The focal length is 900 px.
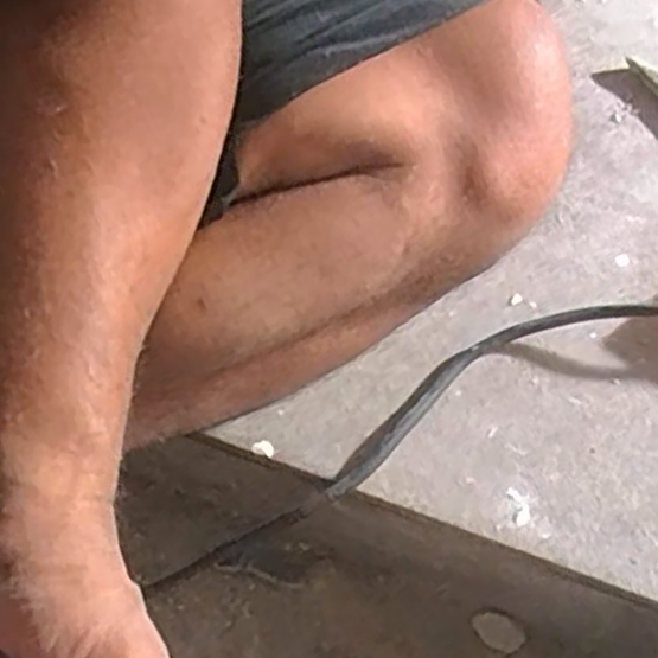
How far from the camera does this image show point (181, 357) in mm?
421

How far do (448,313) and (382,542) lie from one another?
0.13m

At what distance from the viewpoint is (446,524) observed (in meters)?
0.42

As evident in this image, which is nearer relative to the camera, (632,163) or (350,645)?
(350,645)

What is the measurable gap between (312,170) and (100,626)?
208mm

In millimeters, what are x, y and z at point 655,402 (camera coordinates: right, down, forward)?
(169, 38, 446)

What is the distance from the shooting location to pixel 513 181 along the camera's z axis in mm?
421

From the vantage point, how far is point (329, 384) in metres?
0.49

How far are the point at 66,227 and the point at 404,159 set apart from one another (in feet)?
0.47

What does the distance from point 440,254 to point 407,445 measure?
3.89 inches

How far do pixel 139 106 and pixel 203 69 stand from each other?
0.03 m

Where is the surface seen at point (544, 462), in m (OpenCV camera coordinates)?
(0.107, 0.067, 0.434)

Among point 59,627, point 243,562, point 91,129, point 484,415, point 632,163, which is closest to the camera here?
point 59,627

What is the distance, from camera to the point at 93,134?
0.36 meters

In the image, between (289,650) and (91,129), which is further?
(289,650)

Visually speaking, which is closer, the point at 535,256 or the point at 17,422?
the point at 17,422

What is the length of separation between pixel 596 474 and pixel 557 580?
5.5 centimetres

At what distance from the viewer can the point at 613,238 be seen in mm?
530

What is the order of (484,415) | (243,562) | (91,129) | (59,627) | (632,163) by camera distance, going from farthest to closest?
(632,163), (243,562), (484,415), (91,129), (59,627)

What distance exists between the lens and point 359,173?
410 millimetres

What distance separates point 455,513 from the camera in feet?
1.39

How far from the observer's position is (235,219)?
41.0 cm

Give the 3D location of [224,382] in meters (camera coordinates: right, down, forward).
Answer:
(-0.049, 0.027, 0.451)
